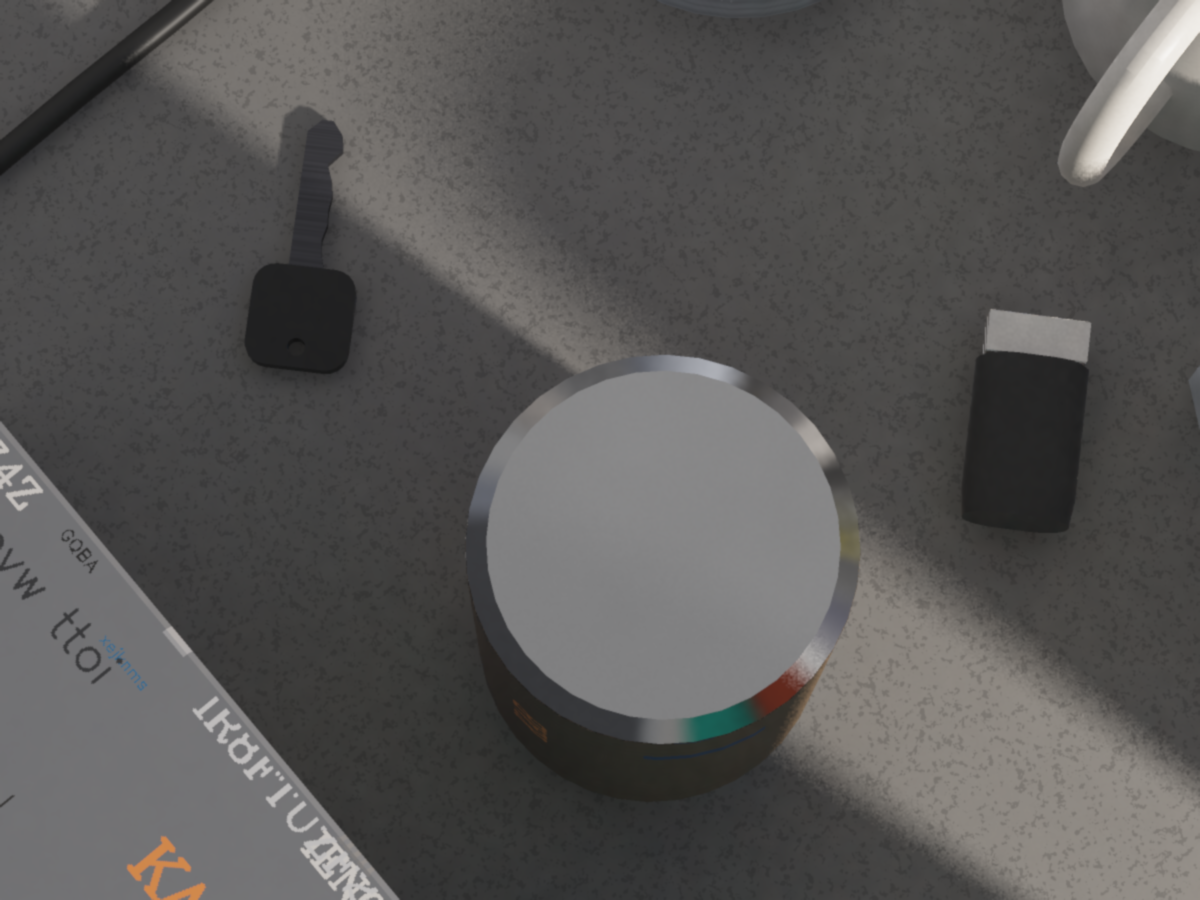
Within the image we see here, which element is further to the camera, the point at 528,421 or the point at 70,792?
the point at 528,421

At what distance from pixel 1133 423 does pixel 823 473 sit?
0.138 meters

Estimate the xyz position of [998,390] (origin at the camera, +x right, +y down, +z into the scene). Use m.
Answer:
(0.086, -0.013, 0.762)

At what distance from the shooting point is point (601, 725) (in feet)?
2.154

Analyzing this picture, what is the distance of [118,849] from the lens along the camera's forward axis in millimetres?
464

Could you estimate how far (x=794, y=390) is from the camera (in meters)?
0.780

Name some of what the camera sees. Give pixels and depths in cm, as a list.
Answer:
- can [659,574]: 66.0 cm

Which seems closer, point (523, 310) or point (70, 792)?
point (70, 792)

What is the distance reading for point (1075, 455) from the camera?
0.762 metres

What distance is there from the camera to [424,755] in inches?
30.03

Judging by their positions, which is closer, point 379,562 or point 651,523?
point 651,523

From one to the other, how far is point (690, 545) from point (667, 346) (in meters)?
0.127

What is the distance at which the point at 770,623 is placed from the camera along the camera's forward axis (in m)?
0.658

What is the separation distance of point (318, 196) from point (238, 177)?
0.019 meters

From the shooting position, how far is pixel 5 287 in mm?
783

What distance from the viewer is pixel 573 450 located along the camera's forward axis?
2.180 ft

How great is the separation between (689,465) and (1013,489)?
0.117 m

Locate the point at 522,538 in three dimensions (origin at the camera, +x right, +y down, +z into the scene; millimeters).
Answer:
(-14, 16, 661)
